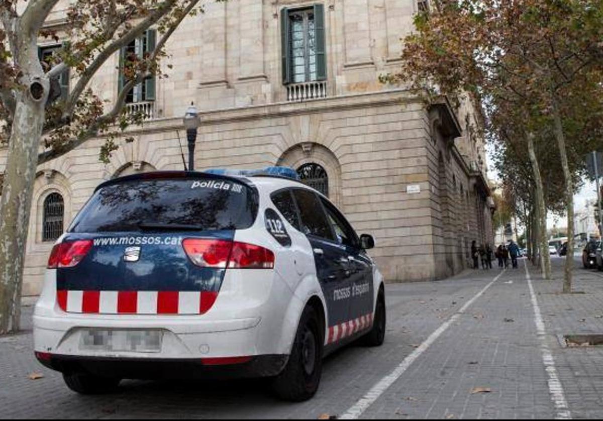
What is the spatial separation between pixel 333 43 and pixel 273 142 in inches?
180

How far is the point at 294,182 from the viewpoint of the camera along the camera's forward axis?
5559mm

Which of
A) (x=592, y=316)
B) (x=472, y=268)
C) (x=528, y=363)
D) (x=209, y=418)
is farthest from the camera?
(x=472, y=268)

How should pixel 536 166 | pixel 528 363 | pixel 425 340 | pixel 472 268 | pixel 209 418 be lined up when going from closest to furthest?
pixel 209 418
pixel 528 363
pixel 425 340
pixel 536 166
pixel 472 268

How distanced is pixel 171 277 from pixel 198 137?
2086 cm

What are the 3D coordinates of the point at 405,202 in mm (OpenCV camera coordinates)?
(3825, -304, 22047)

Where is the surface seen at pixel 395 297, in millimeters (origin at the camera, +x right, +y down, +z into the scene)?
(2368, 2191, 15102)

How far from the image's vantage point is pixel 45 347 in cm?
431

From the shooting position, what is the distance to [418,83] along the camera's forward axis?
1753 cm

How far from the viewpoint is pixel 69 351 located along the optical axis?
166 inches

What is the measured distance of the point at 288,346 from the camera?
4332 millimetres

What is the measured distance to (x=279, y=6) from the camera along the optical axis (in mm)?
24469

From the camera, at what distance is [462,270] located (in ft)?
108

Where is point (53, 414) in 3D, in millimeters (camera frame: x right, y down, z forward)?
(-1855, 1524, 4496)

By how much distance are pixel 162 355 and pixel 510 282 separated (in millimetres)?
18845

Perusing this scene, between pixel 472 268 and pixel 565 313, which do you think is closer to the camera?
pixel 565 313

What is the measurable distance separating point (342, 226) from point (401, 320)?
14.1 feet

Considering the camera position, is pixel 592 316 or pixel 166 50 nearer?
pixel 592 316

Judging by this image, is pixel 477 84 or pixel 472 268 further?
pixel 472 268

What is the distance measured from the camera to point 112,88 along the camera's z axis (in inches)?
1033

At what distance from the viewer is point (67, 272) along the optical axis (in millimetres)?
4387

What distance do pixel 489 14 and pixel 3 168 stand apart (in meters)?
22.3

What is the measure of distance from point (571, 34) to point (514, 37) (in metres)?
1.33
